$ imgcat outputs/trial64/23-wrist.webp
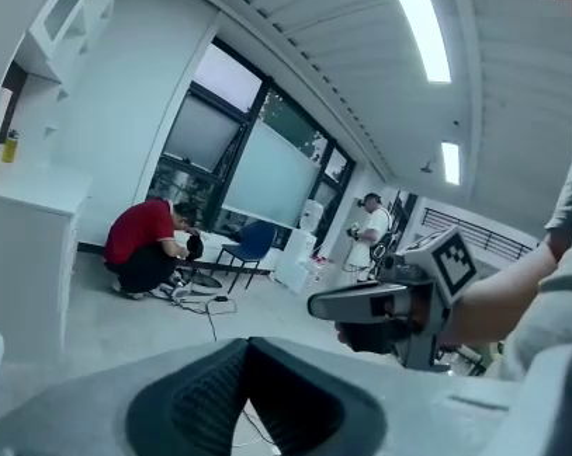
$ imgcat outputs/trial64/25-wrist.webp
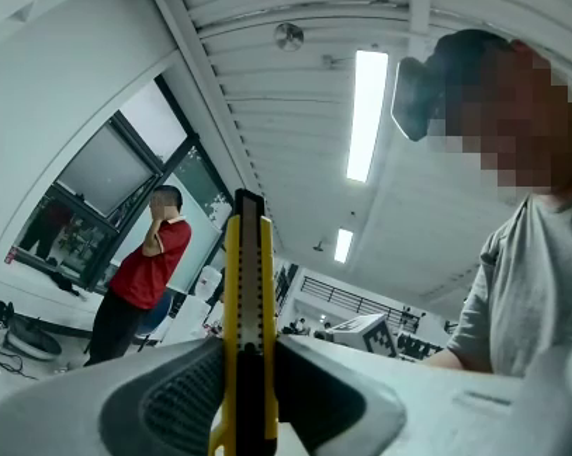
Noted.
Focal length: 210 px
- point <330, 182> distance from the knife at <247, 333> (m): 2.84
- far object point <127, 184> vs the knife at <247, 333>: point <127, 184>
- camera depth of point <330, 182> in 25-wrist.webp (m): 2.79
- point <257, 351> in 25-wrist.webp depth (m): 0.10
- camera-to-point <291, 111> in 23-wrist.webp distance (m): 2.93
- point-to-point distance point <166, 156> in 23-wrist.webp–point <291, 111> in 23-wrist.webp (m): 1.90
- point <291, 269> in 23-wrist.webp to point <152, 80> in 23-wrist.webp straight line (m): 2.81
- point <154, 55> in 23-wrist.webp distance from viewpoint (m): 1.30
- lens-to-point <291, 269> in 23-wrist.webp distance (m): 3.09
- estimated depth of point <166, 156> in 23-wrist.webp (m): 2.03
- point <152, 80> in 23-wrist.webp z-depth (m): 1.38
